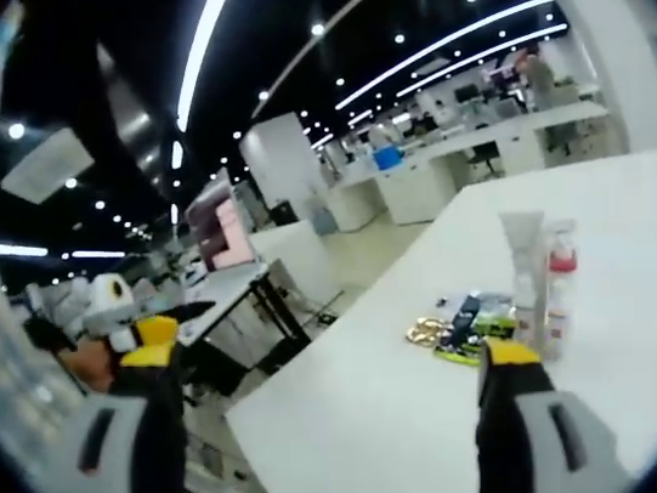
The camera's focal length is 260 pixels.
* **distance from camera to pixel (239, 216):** 54.5 centimetres
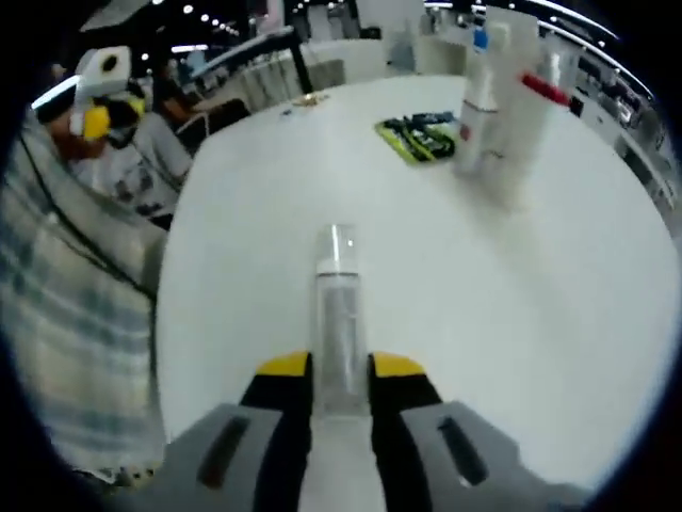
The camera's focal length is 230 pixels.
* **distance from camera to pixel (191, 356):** 14.6 centimetres
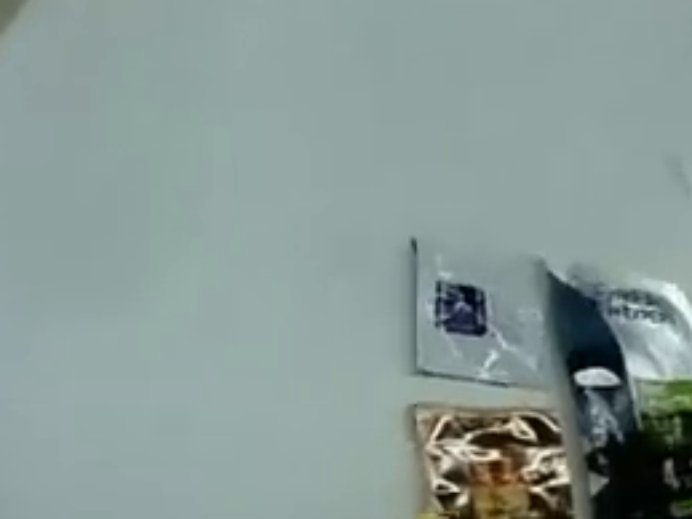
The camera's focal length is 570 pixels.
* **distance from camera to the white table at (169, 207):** 20.1 centimetres
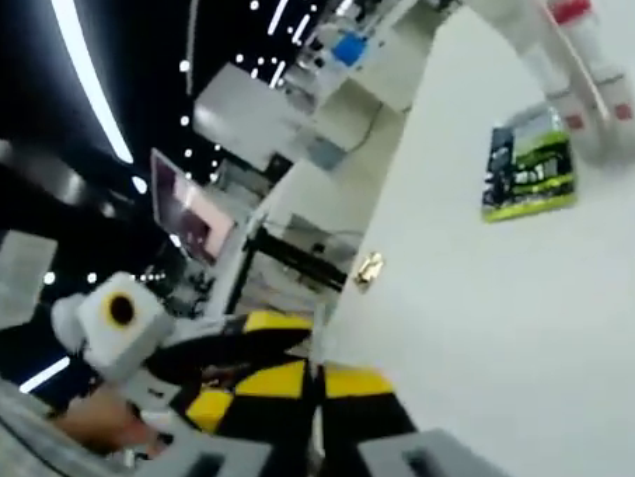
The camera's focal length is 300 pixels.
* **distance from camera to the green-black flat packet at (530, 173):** 23.5 centimetres
